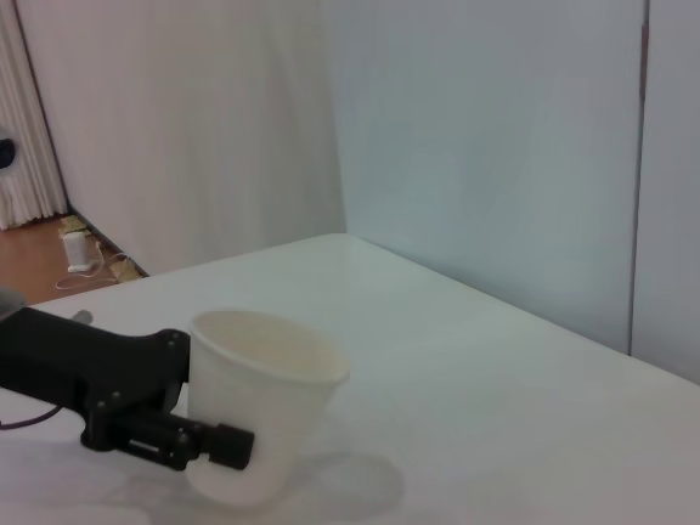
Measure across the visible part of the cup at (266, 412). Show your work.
Physical size ~ 9.6 cm
Endpoints: (262, 502), (272, 317)
Apparent size = sqrt((272 - 262)**2 + (502 - 317)**2) = 185 px
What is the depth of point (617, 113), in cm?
49.0
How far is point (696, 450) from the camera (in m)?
0.421
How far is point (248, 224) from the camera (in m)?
1.332
